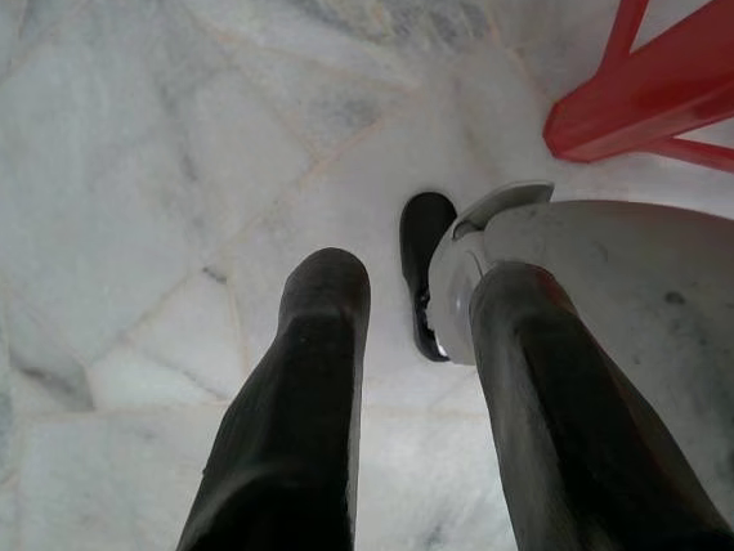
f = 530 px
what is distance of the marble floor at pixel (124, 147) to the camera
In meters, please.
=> 0.638 m.
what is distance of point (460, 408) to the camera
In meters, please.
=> 0.651 m.
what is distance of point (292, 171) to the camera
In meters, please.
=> 0.628 m.
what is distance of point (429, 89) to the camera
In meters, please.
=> 0.606 m.
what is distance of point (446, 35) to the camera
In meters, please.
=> 0.597 m.
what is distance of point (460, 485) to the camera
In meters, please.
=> 0.664 m.
